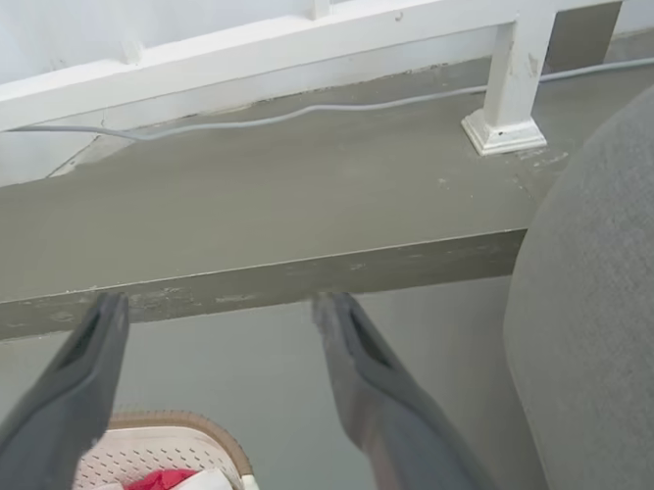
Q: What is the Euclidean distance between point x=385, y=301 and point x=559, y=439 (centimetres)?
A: 27.4 centimetres
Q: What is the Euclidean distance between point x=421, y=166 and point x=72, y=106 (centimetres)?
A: 42.6 centimetres
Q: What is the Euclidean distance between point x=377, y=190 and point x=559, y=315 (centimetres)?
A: 31.8 centimetres
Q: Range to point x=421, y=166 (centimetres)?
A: 63.8 centimetres
